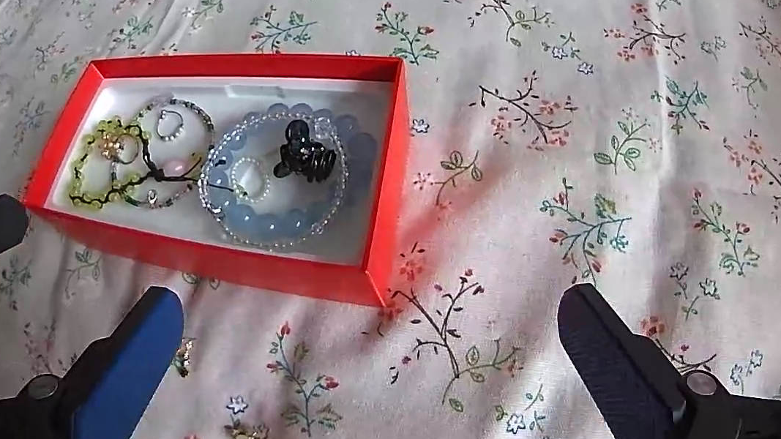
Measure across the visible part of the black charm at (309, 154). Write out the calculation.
Real size ~ 2.2 cm
Edges: (282, 146), (334, 162)
Size in pixels = sqrt((334 - 282)**2 + (162 - 146)**2) = 54 px
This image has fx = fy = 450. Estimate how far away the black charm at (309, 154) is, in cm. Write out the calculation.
Depth = focal length * real size / size in pixels = 450 * 2.2 / 54 = 18.3 cm
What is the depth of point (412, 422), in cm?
16.1
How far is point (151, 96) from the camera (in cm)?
21.9
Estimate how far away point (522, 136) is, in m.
0.22
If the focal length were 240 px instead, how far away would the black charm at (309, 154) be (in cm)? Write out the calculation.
Depth = focal length * real size / size in pixels = 240 * 2.2 / 54 = 9.8 cm
